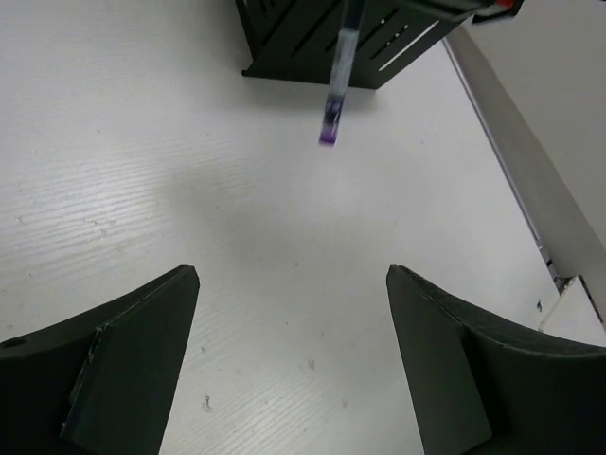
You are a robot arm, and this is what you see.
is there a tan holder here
no
Give the pixel coordinates of the black slotted organizer box. Not visible? Then just say 'unknown'.
(x=304, y=32)
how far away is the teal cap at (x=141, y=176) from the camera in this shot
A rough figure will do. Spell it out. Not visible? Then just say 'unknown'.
unknown
For my depth test, please say which of the surface at (x=19, y=352) and the surface at (x=288, y=133) is the farther object.
the surface at (x=288, y=133)
How far apart are the surface at (x=360, y=67) and the surface at (x=56, y=310) in real space, point to point? A rough figure will do. Spell it out.
thirty-five centimetres
